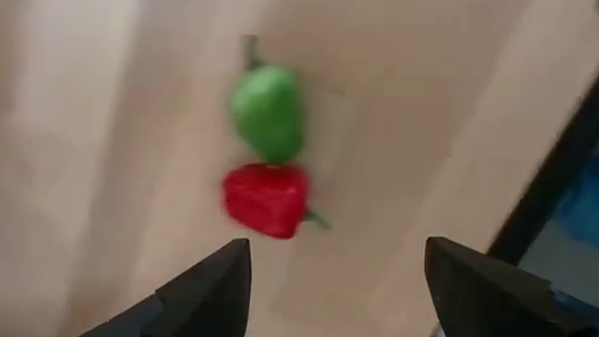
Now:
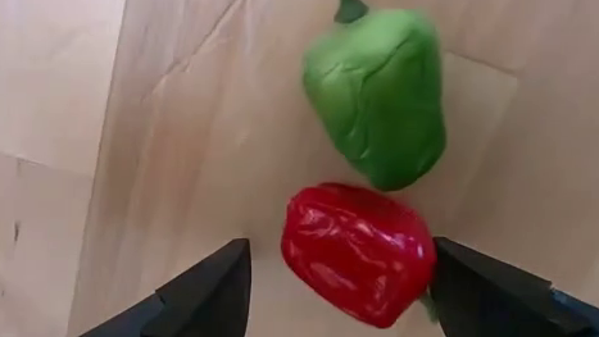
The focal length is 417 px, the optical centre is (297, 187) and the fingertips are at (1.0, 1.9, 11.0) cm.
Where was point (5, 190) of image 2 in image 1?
[47, 153]
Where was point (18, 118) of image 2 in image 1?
[57, 111]
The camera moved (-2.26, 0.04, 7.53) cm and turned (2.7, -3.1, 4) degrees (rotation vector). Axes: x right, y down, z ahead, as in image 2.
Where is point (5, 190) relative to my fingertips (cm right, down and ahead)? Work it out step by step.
Match in image 1: (47, 153)
Lens distortion: small
Corrected for the turn = (47, 153) rotated by (-2.7, 3.1, -4) degrees = (76, 190)
Shift in x = 76 - 5 = 71 px
Pixels from centre = 76 - 297 = -221 px
Depth = (focal length * move right - pixels from centre * move ahead) / shift = (417 * (-2.26) - (-221) * 7.53) / 71 = (-942.42 - (-1664.13)) / 71 = 721.71 / 71 = 10.2 cm
Right of the camera = (x - centre x) * depth / focal length = (5 - 297) * 10.2 / 417 = -7.1 cm
Down from the camera = (y - centre y) * depth / focal length = (190 - 187) * 10.2 / 417 = 0.1 cm
Offset = (right, down, depth) - fingertips = (-7.1, 0.1, 10.2) - (1.0, 1.9, 11.0) = (-8.1, -1.8, -0.8) cm
Between the fingers? no
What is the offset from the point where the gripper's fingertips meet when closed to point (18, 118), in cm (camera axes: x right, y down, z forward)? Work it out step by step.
Match in image 1: (57, 111)
Lens distortion: small
Corrected for the turn = (57, 111) rotated by (-2.7, 3.1, -4) degrees = (84, 149)
Shift in x = 84 - 18 = 66 px
Pixels from centre = 84 - 297 = -213 px
Depth = (focal length * move right - pixels from centre * move ahead) / shift = (417 * (-2.26) - (-213) * 7.53) / 66 = (-942.42 - (-1603.89)) / 66 = 661.47 / 66 = 10.0 cm
Right of the camera = (x - centre x) * depth / focal length = (18 - 297) * 10.0 / 417 = -6.7 cm
Down from the camera = (y - centre y) * depth / focal length = (118 - 187) * 10.0 / 417 = -1.7 cm
Offset = (right, down, depth) - fingertips = (-6.7, -1.7, 10.0) - (1.0, 1.9, 11.0) = (-7.7, -3.6, -1.0) cm
Between the fingers? no
